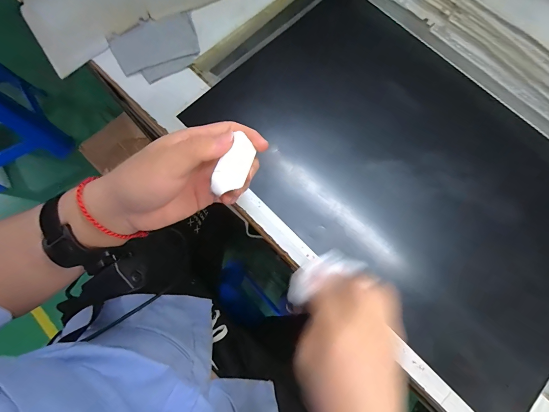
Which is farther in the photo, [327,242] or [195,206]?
[327,242]

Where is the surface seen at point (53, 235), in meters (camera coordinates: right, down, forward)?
(-0.189, 0.025, 0.244)

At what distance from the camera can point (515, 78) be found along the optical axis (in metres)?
0.373

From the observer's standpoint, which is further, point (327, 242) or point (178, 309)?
point (178, 309)

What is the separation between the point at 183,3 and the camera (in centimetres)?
44.0

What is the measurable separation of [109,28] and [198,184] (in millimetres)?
266

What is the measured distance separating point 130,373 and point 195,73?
362 millimetres

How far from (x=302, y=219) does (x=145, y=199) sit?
6.45 inches

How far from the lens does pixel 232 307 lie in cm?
59.2

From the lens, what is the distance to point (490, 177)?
1.187 feet

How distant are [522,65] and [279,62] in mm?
307

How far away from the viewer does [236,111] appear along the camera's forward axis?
0.337 m

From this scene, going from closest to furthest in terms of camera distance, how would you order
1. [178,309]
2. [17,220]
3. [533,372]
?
[17,220] → [533,372] → [178,309]

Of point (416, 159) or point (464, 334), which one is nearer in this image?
point (464, 334)

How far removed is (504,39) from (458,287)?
317mm

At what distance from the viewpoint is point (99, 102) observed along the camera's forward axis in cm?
102.0

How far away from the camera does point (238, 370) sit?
433 mm

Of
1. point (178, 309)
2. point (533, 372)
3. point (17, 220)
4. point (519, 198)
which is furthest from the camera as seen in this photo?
point (178, 309)

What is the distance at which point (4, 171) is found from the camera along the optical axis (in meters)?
0.999

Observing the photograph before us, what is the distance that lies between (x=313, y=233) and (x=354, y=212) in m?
0.054

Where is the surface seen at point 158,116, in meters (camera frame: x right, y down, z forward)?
(-0.141, -0.109, 0.344)

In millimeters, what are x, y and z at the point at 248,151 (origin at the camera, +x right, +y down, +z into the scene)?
(-22, -45, 237)

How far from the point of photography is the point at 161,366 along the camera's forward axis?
0.347 metres
